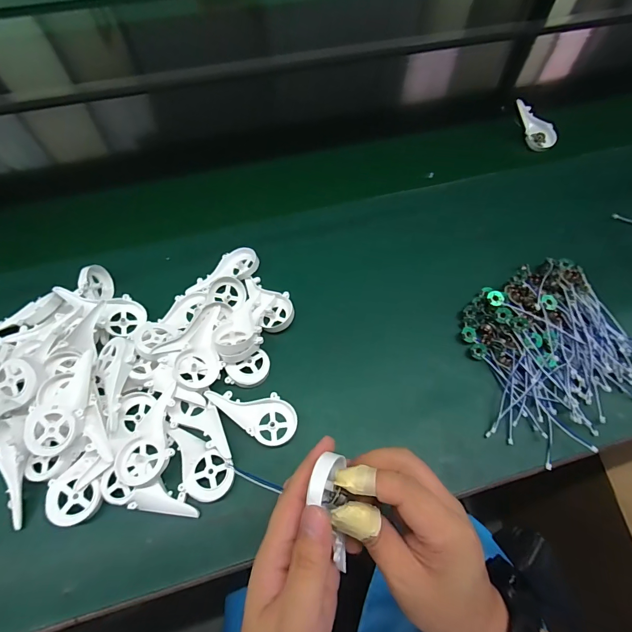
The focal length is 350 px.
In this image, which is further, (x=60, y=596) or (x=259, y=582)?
(x=60, y=596)

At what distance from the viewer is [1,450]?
13.22 inches

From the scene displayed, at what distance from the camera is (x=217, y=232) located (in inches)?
19.61

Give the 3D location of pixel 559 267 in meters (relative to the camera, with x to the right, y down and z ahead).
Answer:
(0.290, -0.058, 0.421)

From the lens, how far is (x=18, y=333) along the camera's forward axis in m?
0.394

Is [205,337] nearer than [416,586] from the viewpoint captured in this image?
No

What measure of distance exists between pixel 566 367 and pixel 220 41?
58.16 inches

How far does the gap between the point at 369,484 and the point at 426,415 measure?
16.1 centimetres

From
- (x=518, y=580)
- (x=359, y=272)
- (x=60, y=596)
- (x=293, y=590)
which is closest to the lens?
(x=293, y=590)

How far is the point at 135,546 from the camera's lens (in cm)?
30.9

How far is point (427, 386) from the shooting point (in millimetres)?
379

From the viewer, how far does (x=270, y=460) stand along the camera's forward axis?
33.6cm

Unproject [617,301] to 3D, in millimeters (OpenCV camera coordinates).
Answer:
(387, -18, 453)

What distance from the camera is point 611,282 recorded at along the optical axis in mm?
466

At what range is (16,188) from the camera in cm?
117.1

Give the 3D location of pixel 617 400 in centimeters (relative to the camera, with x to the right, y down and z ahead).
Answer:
(32.3, 9.0, 37.9)

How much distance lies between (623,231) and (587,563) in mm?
610

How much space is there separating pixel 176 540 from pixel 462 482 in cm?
26.4

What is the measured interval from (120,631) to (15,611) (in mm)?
753

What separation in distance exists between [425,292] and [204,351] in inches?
10.83

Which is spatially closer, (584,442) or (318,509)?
(318,509)

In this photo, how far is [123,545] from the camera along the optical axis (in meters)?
0.310

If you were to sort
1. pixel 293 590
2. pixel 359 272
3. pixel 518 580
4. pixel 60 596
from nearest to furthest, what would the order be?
pixel 293 590 < pixel 518 580 < pixel 60 596 < pixel 359 272
